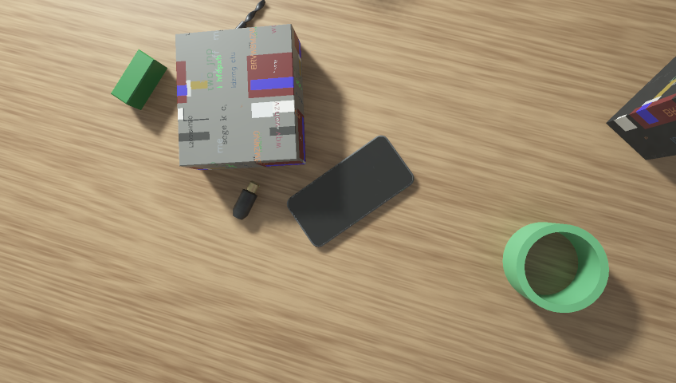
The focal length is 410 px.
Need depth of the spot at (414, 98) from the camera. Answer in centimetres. 49.9
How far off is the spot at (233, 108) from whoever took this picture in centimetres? 46.0
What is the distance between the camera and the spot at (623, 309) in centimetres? 46.9
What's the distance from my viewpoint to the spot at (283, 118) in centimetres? 45.4
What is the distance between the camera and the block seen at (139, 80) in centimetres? 50.0
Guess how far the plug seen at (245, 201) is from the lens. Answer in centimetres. 49.5
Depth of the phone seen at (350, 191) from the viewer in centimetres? 49.5
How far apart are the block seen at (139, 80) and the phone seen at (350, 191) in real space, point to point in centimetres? 28.9
